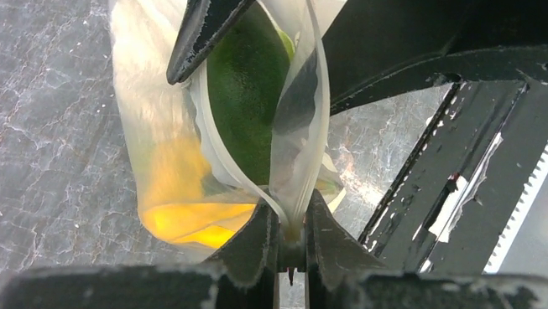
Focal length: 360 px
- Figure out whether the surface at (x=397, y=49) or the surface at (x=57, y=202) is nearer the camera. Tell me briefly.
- That's the surface at (x=397, y=49).
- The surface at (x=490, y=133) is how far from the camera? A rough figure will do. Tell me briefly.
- Depth: 379 mm.
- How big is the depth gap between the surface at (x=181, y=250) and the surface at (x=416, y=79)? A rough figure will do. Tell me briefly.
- About 237 mm further away.
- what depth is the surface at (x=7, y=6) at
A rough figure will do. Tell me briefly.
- It's 405 mm away.
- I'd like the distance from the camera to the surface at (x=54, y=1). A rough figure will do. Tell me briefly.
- Its depth is about 407 mm.
